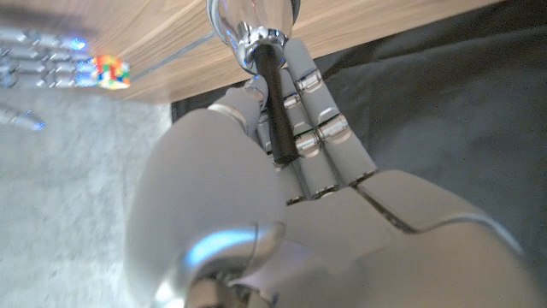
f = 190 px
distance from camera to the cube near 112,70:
46.4 cm.
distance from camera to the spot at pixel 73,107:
70.1 cm.
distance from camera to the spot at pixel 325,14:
37.1 cm.
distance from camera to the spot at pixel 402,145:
45.9 cm.
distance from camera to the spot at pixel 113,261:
82.5 cm.
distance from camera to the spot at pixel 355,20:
39.8 cm.
